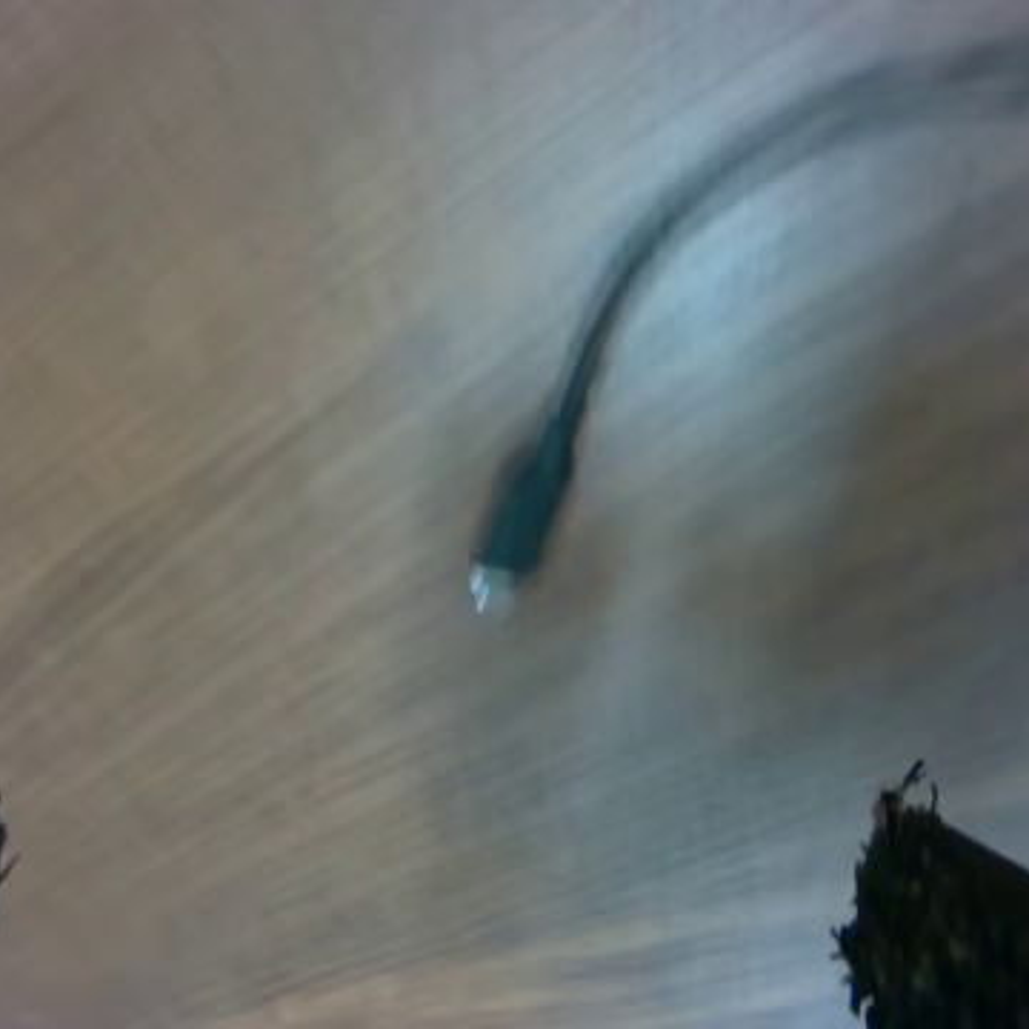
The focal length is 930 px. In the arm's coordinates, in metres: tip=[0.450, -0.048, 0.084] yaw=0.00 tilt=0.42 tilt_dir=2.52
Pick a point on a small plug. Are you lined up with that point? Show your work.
Small plug: at (538, 473)
Where the gripper would land: (599, 610)
Error right in the image: about -0.012 m
Error up in the image: about 0.026 m
Image right, in the arm's axes = (cos(yaw), sin(yaw)) = (cos(0.00), sin(0.00)) = (1.000, 0.000)
Image up, in the arm's axes = (-sin(yaw), cos(yaw)) = (0.000, 1.000)
Move = error right * image right + error up * image up = -0.012 * (1.000, 0.000) + 0.026 * (0.000, 1.000) = (-0.012, 0.026) m
Target = tip + move = (0.450, -0.048) + (-0.012, 0.026) = (0.438, -0.022) m
Length of the move = sqrt((-0.012)^2 + 0.026^2) = 0.029 m
Lined up (within 0.02 m)? 0.029 >= 0.02, so no
